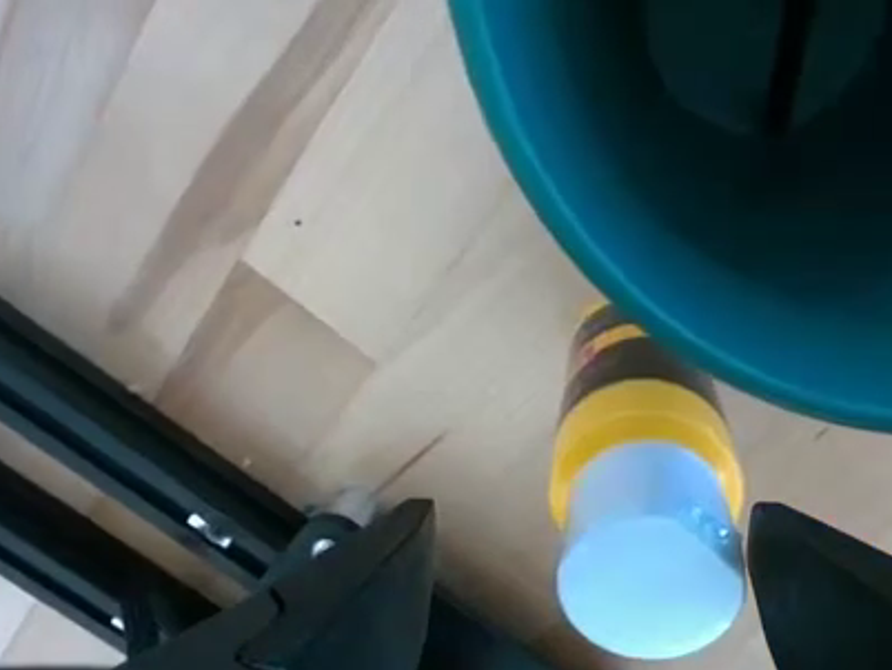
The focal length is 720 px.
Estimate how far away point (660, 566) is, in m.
0.103
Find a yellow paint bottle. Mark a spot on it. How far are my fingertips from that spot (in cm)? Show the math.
Where the fingertips would meet: at (590, 532), depth ≈ 11.0 cm
Yellow paint bottle: at (646, 478), depth ≈ 10.8 cm
Ahead = object depth - fingertip depth = 10.8 - 11.0 = -0.2 cm
Right of the fingertips ≈ 0.8 cm
Down from the fingertips ≈ -0.8 cm
Total distance = √(ahead² + right² + down²) = √((-0.2)² + 0.8² + (-0.8)²) = 1.1 cm
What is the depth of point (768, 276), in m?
0.086
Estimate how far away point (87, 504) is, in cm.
23.5
